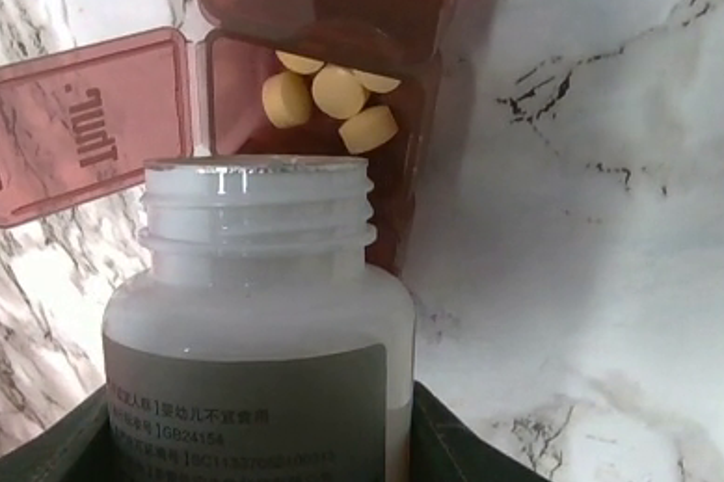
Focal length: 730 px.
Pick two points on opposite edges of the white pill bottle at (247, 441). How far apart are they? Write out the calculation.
Actual size ≈ 4.5 cm
Edges: (116, 441), (408, 441)
Size in pixels = 408 − 116 = 292 px
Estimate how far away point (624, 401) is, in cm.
16.3
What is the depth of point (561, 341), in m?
0.159
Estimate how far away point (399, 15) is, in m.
0.103
